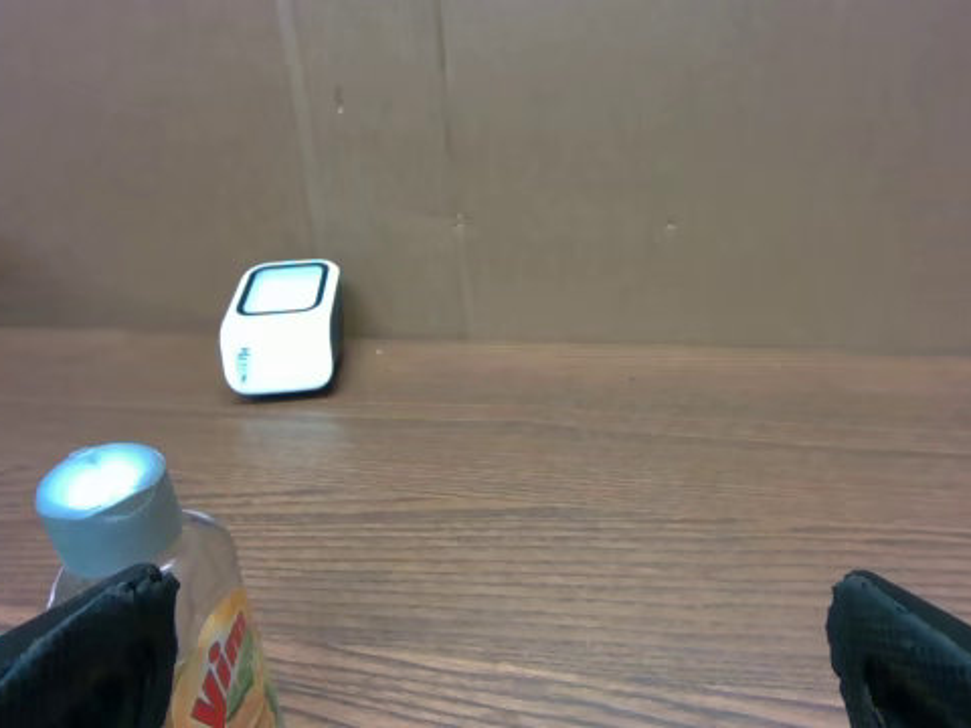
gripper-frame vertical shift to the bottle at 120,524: down by 0.037 m
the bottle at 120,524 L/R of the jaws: left
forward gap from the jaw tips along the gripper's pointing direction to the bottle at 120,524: 0.062 m
